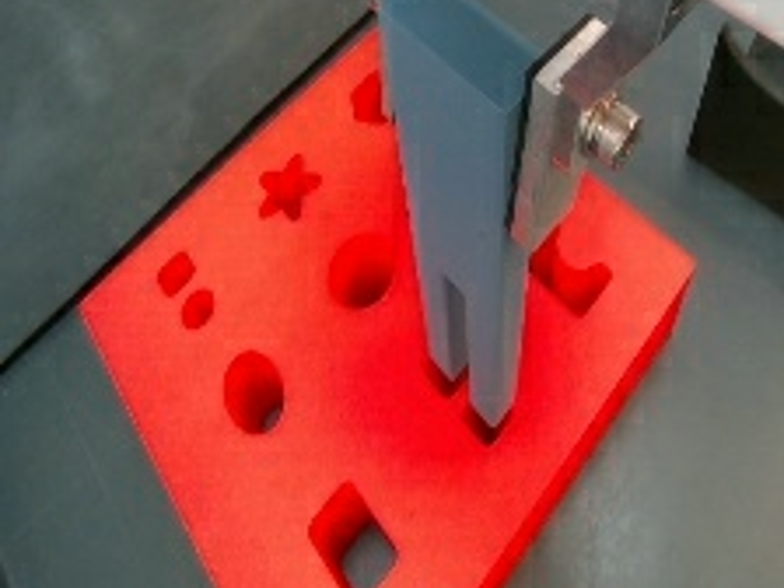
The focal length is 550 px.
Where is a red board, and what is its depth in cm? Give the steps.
Position in the image: (288, 281)
Opposite edges: (144, 246), (543, 512)
Size in the image = √((543 − 144)² + (512 − 246)²) = 480 px
Real size ≈ 23.8 cm
Distance = focal length × real size ÷ size in the image = 550 × 23.8 ÷ 480 = 27.3 cm
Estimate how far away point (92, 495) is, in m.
0.300
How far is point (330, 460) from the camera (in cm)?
24.1
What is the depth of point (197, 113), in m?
0.382
